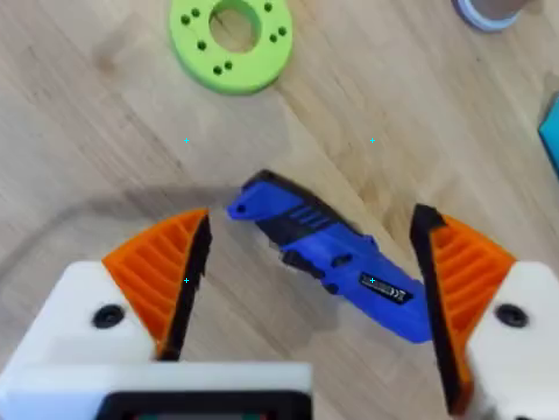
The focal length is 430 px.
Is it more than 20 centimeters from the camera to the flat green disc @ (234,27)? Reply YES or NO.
YES.
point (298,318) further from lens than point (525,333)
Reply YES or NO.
YES.
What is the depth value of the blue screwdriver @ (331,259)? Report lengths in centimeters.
30.9 centimeters.
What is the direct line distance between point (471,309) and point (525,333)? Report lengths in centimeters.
1.8 centimeters.
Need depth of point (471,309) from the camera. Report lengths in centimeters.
12.3 centimeters.
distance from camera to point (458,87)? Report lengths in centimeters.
38.3 centimeters.
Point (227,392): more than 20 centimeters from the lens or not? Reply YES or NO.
NO.
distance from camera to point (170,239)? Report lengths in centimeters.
16.1 centimeters.
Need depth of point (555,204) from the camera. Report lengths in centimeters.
42.8 centimeters.
